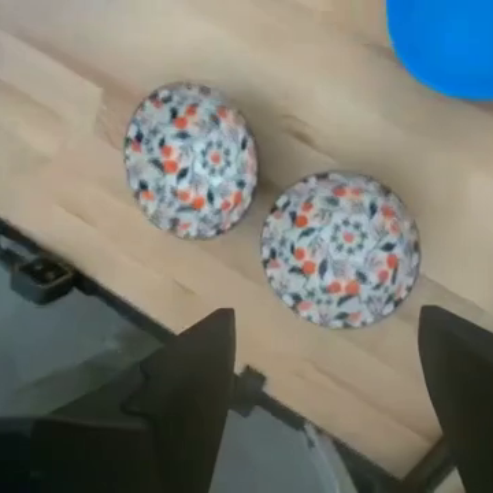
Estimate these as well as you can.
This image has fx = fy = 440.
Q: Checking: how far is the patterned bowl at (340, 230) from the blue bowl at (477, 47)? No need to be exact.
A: roughly 16 cm
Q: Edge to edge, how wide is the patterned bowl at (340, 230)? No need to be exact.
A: Probably around 12 cm.
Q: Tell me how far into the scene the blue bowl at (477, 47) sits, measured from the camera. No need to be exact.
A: The depth is 30 cm.
